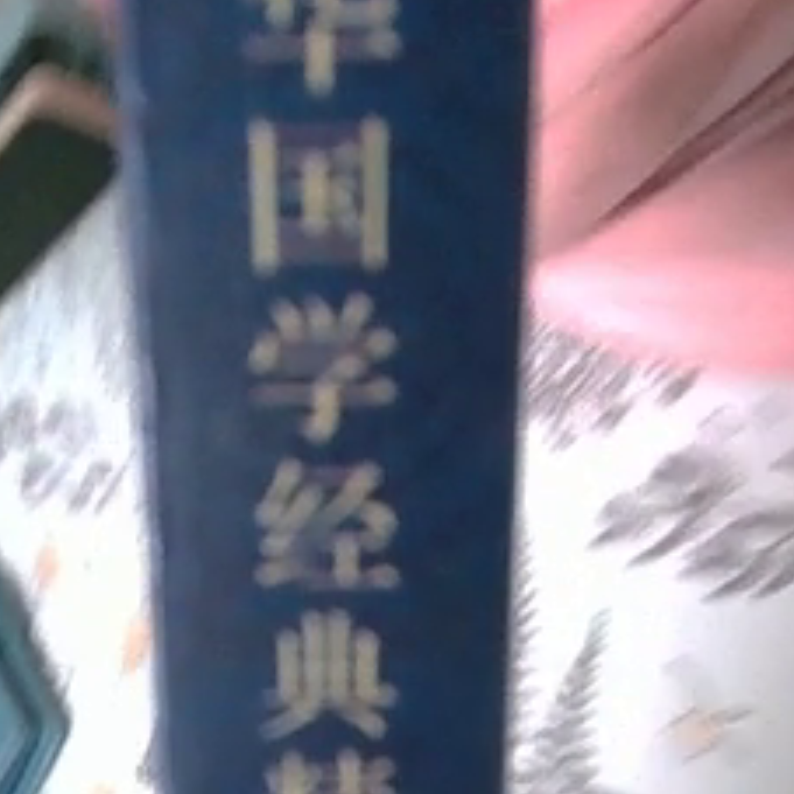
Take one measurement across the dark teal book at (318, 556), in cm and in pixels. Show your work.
Real size ≈ 1.1 cm
Edges: (155, 556), (508, 556)
Apparent size = 508 − 155 = 353 px
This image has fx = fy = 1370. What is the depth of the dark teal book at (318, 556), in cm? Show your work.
Distance = focal length × real size / apparent size = 1370 × 1.1 / 353 = 4.3 cm
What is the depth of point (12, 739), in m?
0.401
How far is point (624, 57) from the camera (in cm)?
18.5
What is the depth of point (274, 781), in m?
0.046
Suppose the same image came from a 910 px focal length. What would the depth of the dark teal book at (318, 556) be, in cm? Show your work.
Distance = focal length × real size / apparent size = 910 × 1.1 / 353 = 2.8 cm
